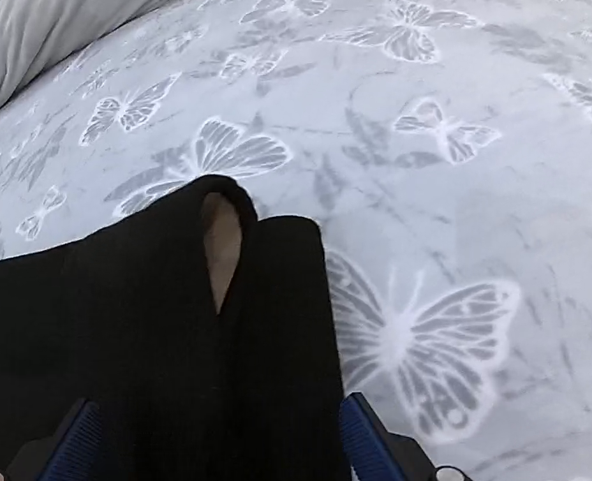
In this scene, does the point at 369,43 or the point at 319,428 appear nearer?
the point at 319,428

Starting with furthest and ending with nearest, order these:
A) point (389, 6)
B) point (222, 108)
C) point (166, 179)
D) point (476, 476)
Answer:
point (389, 6), point (222, 108), point (166, 179), point (476, 476)

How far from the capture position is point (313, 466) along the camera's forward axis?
0.13 m

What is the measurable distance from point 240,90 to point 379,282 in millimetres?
236

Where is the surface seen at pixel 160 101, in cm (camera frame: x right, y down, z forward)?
(-13.7, -15.2, 38.3)

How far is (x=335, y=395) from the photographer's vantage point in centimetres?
14.7

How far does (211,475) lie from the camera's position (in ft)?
0.40

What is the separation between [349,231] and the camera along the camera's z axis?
214mm

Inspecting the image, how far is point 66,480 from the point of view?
6.7cm

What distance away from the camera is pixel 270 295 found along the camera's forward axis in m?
0.17

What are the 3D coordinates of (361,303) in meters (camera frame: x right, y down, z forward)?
(0.032, 0.029, 0.187)

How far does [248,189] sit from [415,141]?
0.378 ft

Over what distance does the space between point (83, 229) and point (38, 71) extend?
0.72 meters

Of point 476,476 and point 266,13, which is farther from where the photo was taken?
point 266,13

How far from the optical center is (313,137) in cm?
27.1

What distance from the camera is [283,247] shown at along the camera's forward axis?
19.1 centimetres

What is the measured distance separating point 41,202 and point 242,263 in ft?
0.94

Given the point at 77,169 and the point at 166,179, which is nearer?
the point at 166,179

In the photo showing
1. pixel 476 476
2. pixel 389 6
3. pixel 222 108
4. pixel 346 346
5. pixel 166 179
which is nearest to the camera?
pixel 476 476

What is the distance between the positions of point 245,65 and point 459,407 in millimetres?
358

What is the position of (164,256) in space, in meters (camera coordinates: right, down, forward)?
(-0.061, 0.007, 0.176)

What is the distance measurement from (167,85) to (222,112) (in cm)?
13.1

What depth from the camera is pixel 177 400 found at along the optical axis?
136mm
